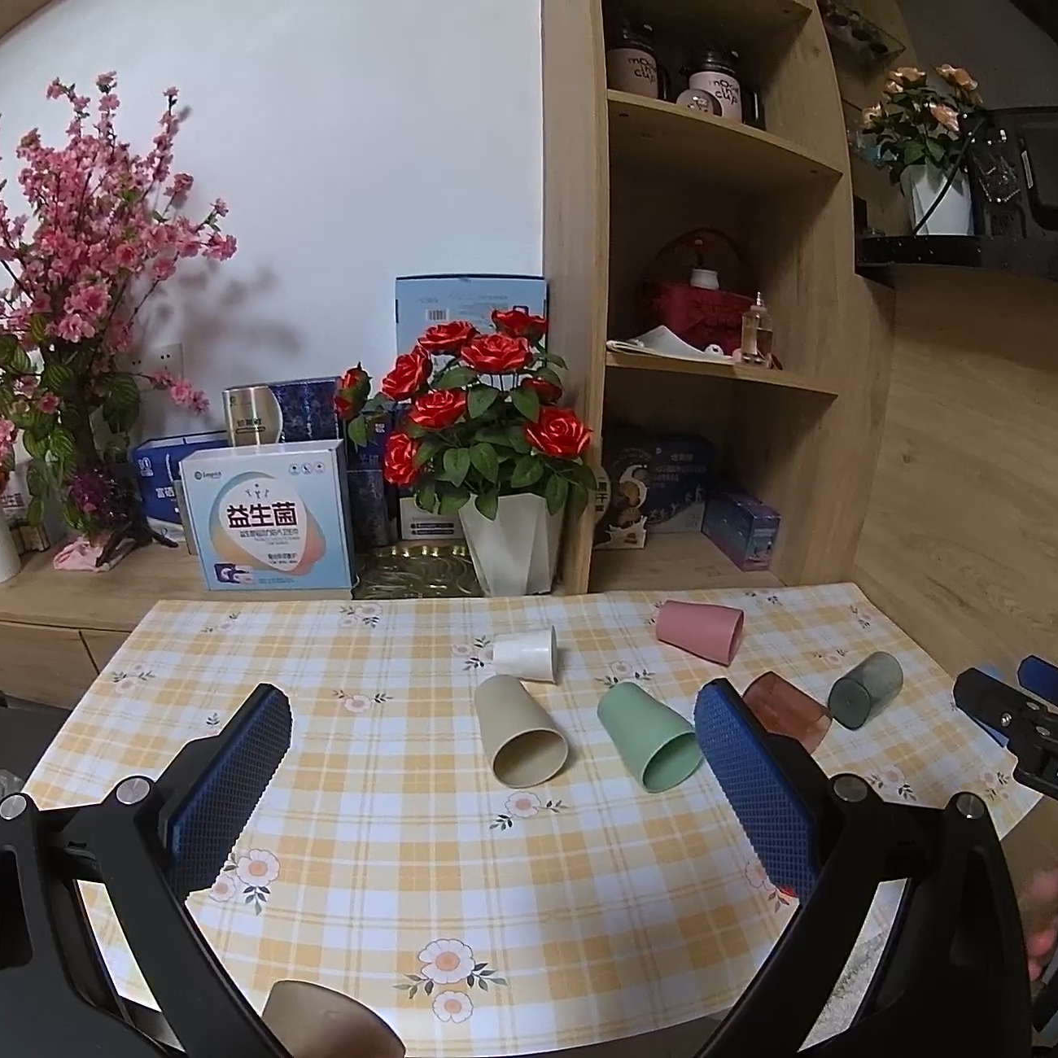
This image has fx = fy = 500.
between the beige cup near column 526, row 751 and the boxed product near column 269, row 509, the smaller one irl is the beige cup.
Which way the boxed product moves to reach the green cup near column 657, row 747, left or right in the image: right.
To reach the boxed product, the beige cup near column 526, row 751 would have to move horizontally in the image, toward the left.
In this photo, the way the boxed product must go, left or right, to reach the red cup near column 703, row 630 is right.
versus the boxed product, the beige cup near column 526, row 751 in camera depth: closer
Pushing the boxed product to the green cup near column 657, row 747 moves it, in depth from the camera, closer
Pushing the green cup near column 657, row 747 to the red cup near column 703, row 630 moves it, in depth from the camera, farther
